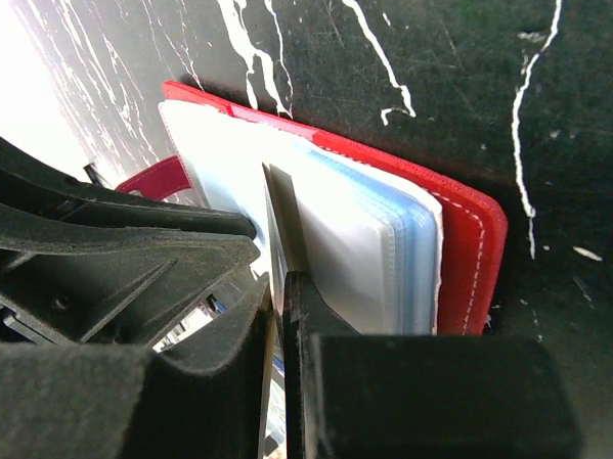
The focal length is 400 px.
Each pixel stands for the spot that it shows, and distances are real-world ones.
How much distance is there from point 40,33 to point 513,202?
450 mm

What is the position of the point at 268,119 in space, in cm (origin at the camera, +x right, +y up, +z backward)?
(-1.2, 3.5, -12.8)

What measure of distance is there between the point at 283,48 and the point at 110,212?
104 mm

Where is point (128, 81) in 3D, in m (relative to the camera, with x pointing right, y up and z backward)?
(-0.106, 0.088, -0.237)

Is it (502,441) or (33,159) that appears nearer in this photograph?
(502,441)

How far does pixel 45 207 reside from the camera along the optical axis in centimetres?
16.2

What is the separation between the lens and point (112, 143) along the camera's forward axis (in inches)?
15.19

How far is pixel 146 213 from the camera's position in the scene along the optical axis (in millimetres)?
168

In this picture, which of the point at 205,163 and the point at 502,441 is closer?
the point at 502,441

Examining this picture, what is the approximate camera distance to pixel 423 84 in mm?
81

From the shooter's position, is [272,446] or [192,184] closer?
[192,184]

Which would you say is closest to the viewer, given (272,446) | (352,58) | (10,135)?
(352,58)

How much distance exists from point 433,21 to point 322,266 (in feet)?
0.268

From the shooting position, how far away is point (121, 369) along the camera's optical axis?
0.032 metres

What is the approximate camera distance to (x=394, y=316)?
0.113 m

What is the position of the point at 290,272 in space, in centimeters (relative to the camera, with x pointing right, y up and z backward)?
(-0.6, -1.5, -14.3)

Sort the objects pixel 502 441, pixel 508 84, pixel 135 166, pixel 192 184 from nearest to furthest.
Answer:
pixel 502 441 → pixel 508 84 → pixel 192 184 → pixel 135 166

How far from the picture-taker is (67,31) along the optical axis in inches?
11.43

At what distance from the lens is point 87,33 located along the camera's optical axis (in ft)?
0.823

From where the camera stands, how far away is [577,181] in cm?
6.8

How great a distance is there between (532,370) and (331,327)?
58mm

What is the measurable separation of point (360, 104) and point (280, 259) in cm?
7.3
